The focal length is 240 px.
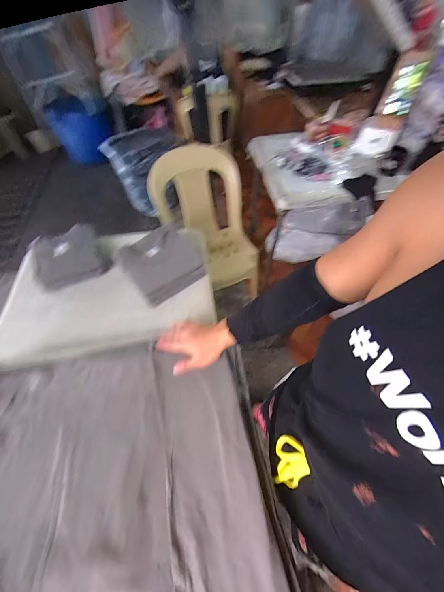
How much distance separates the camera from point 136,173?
187.5cm

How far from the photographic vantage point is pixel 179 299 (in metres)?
0.718

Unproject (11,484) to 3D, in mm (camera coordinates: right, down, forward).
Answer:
(-375, 335, 420)

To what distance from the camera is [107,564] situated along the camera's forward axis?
0.353m

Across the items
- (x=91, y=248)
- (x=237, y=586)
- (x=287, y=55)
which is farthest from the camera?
(x=287, y=55)

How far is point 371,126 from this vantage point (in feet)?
3.541

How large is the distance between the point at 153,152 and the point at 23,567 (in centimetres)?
211.0

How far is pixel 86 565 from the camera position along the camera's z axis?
35.0cm

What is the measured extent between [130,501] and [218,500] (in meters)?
0.149

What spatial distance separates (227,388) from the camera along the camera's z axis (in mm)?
483

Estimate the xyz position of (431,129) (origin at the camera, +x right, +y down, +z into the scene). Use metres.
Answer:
(0.951, -0.757, 1.074)

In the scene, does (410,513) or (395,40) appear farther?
(395,40)

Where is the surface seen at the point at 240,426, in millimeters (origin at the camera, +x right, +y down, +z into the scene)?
(35, 250, 454)

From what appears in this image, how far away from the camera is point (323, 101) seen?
1601 millimetres

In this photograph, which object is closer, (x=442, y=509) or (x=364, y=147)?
(x=442, y=509)

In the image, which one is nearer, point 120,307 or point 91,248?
point 120,307

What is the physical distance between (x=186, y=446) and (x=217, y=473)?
7.0 centimetres

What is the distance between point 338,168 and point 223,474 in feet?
4.194

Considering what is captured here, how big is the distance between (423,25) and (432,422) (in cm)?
233.0

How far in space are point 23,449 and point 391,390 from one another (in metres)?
0.618

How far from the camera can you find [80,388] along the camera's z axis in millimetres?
498

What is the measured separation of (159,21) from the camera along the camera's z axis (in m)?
0.991

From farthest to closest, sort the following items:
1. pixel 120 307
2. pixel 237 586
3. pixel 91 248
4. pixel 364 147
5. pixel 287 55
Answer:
pixel 287 55, pixel 364 147, pixel 91 248, pixel 120 307, pixel 237 586
